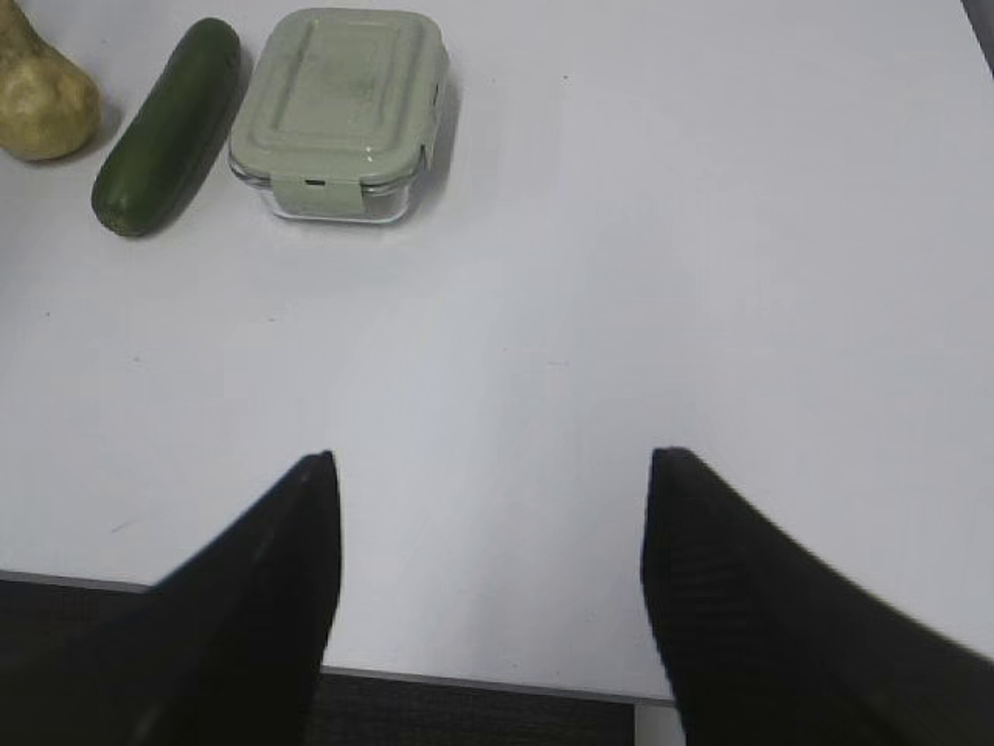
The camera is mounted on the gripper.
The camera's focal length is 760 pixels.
how far forward along the approach axis is the cucumber relative to the finger tips
Answer: 0.341 m
how far forward along the approach axis is the pear relative to the finger tips
Answer: 0.356 m
how far forward along the approach axis is the lunch box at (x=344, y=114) relative to the finger tips
Answer: 0.311 m
Compared with the jaws, is the lunch box on the left or the right?
Answer: left
